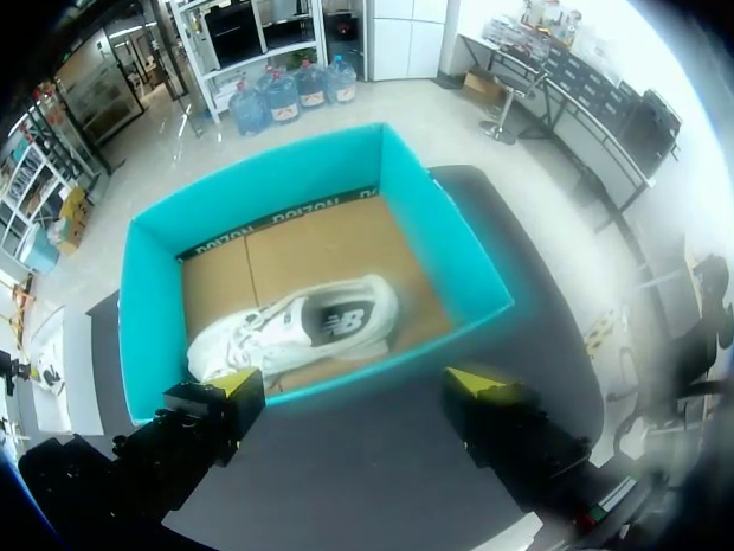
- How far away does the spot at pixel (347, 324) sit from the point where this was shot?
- 29 cm
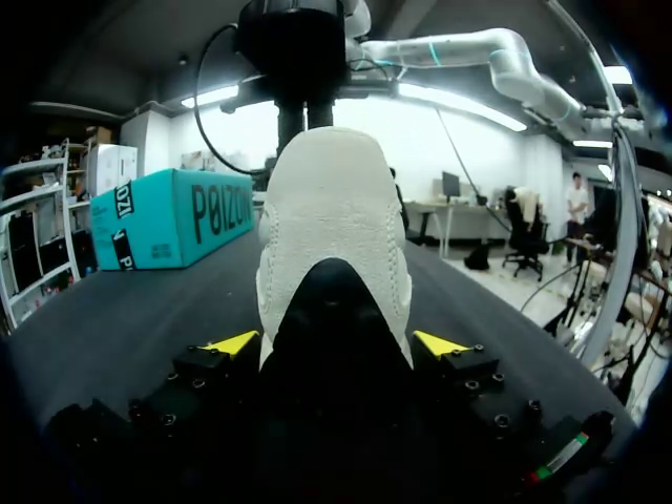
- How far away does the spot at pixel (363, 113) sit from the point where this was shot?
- 281 cm
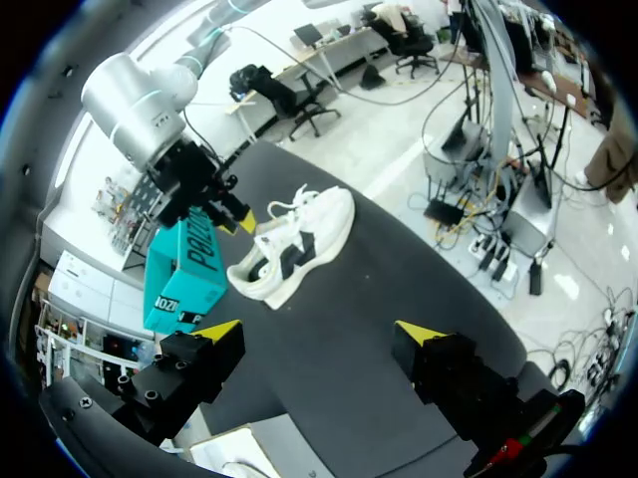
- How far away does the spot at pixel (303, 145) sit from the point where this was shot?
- 214 cm
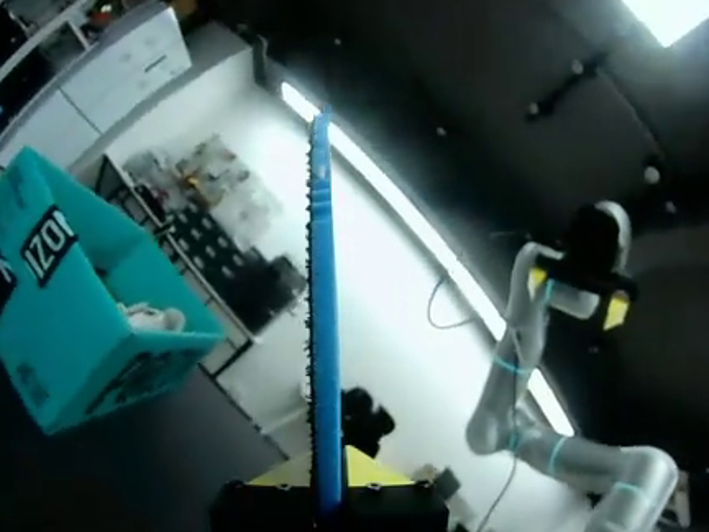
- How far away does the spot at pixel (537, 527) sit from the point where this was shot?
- 310 cm
